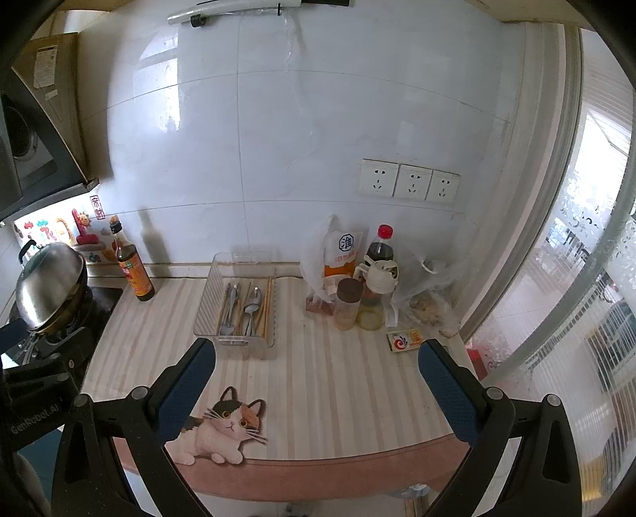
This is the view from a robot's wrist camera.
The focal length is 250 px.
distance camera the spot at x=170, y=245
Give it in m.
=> Around 0.602 meters.
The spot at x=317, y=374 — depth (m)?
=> I'd estimate 0.486 meters.
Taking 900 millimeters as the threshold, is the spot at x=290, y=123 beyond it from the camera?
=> no
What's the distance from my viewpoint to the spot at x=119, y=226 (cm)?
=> Approximately 44.8 centimeters.
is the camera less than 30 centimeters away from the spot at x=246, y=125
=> no
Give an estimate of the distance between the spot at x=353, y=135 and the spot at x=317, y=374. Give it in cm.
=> Roughly 50.8 centimeters.
